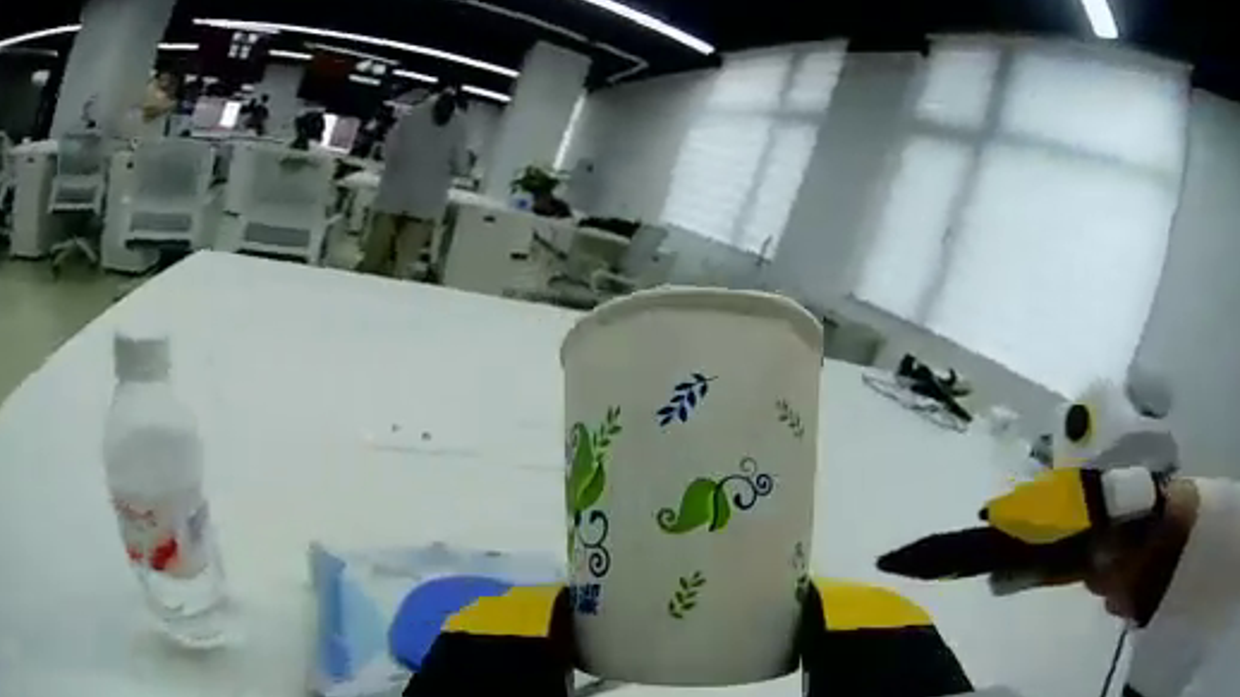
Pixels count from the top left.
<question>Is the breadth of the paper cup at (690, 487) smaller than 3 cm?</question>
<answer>No</answer>
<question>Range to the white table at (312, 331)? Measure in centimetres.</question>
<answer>It's roughly 54.6 cm from the lens.</answer>
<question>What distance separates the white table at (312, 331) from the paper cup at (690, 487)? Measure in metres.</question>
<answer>Just about 0.683 m.</answer>
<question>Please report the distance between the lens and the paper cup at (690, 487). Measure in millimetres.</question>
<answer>88 mm or so.</answer>
